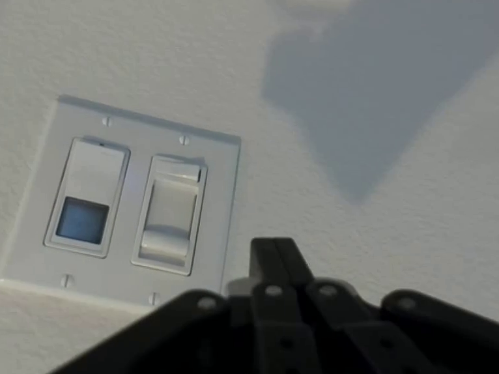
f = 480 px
Prompt: How broad is the plate located at [132, 197]? I need it in mm. A rough figure will do.
Response: 115

Prompt: What's the distance to the plate located at [132, 197] from the camera position? I need it in mm. A rough figure will do.
Response: 267

